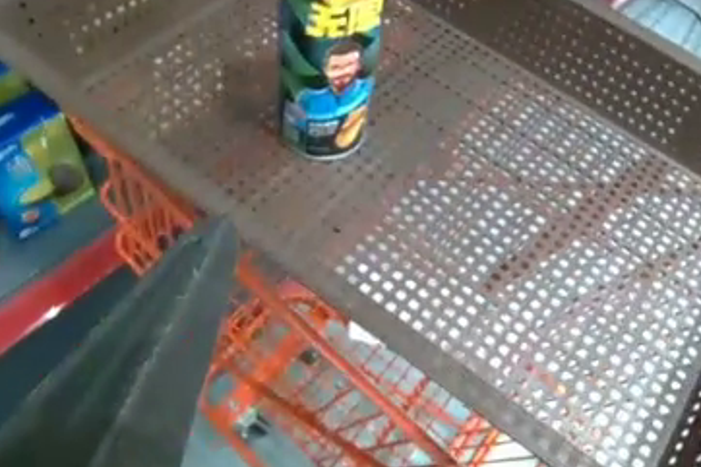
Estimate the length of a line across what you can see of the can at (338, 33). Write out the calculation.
Actual span ≈ 5.9 cm
Edges: (279, 33), (380, 33)
Span in the image = 380 - 279 = 101 px
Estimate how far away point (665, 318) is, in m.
0.459
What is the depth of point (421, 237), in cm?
45.3
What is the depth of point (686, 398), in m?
0.426
